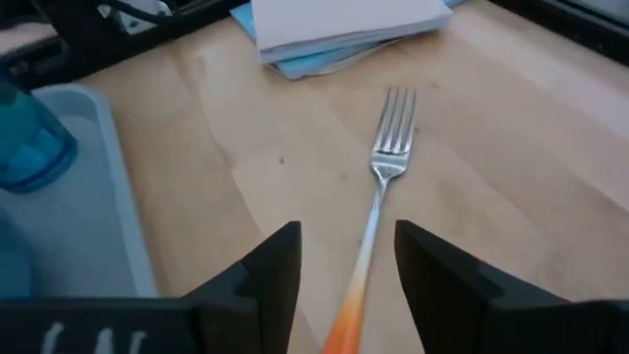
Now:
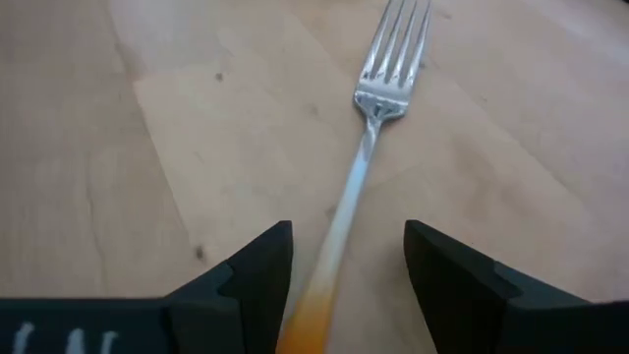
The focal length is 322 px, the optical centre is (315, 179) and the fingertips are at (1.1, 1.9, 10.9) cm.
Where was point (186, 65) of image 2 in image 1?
[259, 154]
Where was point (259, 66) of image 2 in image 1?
[306, 149]
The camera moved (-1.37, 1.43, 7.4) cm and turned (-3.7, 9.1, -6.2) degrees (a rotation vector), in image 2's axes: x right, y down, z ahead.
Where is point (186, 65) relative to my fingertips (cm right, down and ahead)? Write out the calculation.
Same point in image 1: (259, 154)
Lens distortion: small
Corrected for the turn = (259, 154) rotated by (3.7, -9.1, 6.2) degrees = (208, 122)
Shift in y = 122 - 65 = 57 px
Pixels from centre = 122 - 179 = -57 px
Depth = (focal length * move down - pixels from centre * move ahead) / shift = (322 * 1.43 - (-57) * 7.4) / 57 = (460.46 - (-421.8)) / 57 = 882.26 / 57 = 15.5 cm
Right of the camera = (x - centre x) * depth / focal length = (186 - 315) * 15.5 / 322 = -6.2 cm
Down from the camera = (y - centre y) * depth / focal length = (65 - 179) * 15.5 / 322 = -5.5 cm
From the fingertips = (right, down, depth) - fingertips = (-6.2, -5.5, 15.5) - (1.1, 1.9, 10.9) = (-7.3, -7.4, 4.6) cm
Between the fingers? no
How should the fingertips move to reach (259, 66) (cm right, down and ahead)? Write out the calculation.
Same point in image 1: (306, 149)
Lens distortion: small
Corrected for the turn = (306, 149) rotated by (3.7, -9.1, 6.2) degrees = (258, 124)
Shift in y = 124 - 66 = 58 px
Pixels from centre = 124 - 179 = -55 px
Depth = (focal length * move down - pixels from centre * move ahead) / shift = (322 * 1.43 - (-55) * 7.4) / 58 = (460.46 - (-407)) / 58 = 867.46 / 58 = 15.0 cm
Right of the camera = (x - centre x) * depth / focal length = (259 - 315) * 15.0 / 322 = -2.6 cm
Down from the camera = (y - centre y) * depth / focal length = (66 - 179) * 15.0 / 322 = -5.3 cm
From the fingertips = (right, down, depth) - fingertips = (-2.6, -5.3, 15.0) - (1.1, 1.9, 10.9) = (-3.7, -7.2, 4.1) cm
Between the fingers? no
